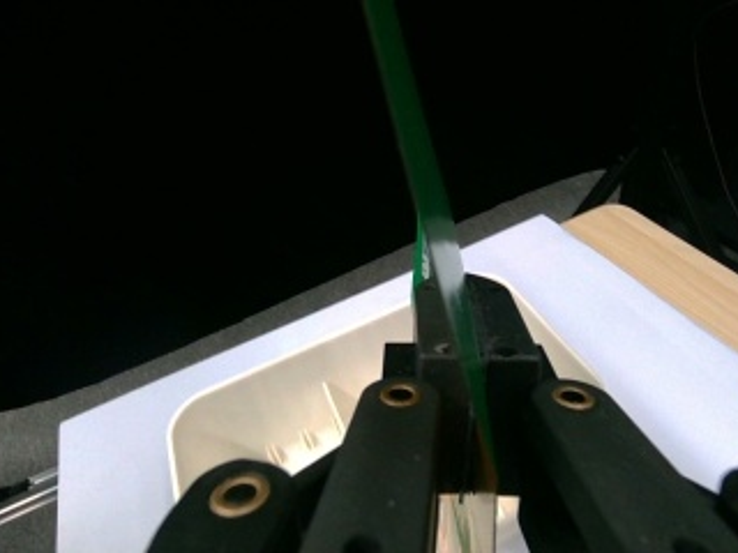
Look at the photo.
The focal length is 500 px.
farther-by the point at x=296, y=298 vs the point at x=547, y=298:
81.6 cm.
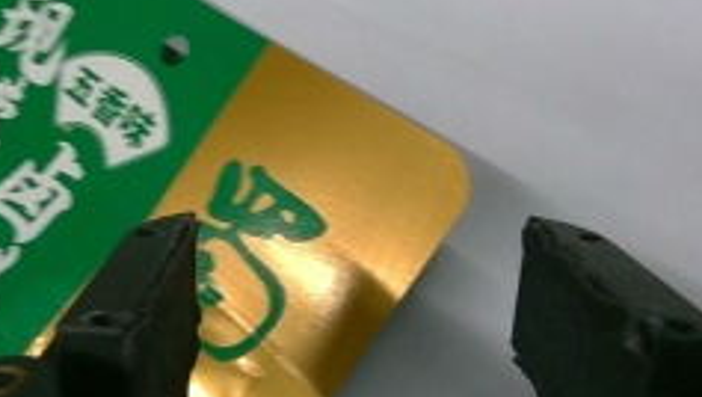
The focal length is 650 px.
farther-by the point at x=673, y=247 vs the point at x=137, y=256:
5.3 cm.
